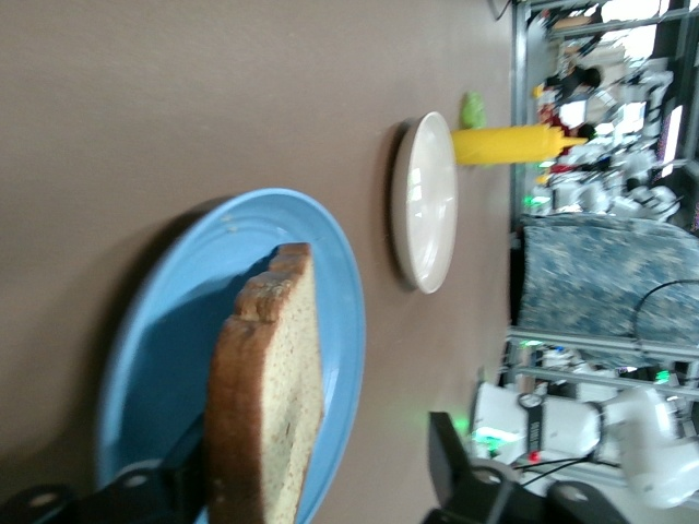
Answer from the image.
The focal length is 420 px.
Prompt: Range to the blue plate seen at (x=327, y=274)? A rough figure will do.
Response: Approx. 28 centimetres

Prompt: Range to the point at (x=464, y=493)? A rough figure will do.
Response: Approx. 10 centimetres

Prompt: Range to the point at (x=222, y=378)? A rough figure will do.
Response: Approx. 13 centimetres

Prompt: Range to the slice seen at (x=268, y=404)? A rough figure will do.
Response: Approx. 14 centimetres

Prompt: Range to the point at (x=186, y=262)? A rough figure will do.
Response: Approx. 18 centimetres

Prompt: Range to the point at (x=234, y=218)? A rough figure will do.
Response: Approx. 21 centimetres

